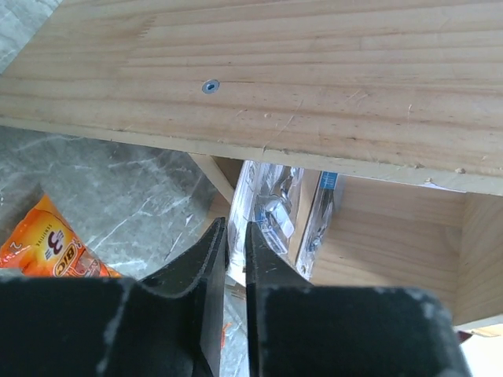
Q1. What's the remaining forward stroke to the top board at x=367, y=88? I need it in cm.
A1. About 3.9 cm

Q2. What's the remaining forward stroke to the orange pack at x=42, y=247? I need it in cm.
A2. About 5.1 cm

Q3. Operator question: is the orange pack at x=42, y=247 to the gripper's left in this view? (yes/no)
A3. Yes

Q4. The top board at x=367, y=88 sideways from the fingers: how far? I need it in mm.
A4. 57 mm to the right

